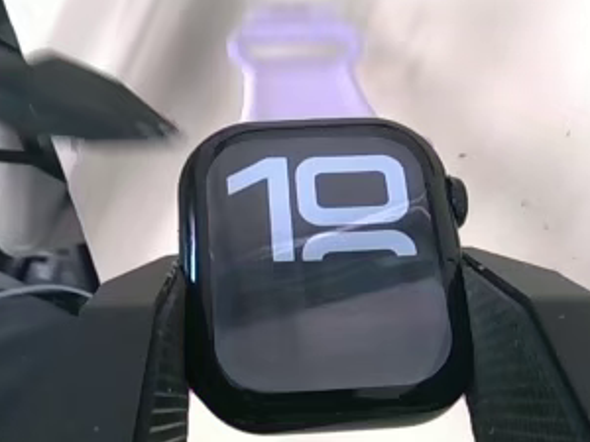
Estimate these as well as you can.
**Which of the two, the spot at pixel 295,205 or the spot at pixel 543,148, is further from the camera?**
The spot at pixel 543,148 is further away.

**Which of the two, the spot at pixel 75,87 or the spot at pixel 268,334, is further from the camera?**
The spot at pixel 75,87 is further away.

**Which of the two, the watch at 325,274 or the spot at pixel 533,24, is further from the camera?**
The spot at pixel 533,24 is further away.

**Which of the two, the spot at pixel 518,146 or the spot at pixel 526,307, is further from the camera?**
The spot at pixel 518,146 is further away.

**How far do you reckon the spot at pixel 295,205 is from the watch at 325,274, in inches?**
Looks like 0.4 inches.

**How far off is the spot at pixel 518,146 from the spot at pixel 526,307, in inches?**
Just about 3.3 inches.

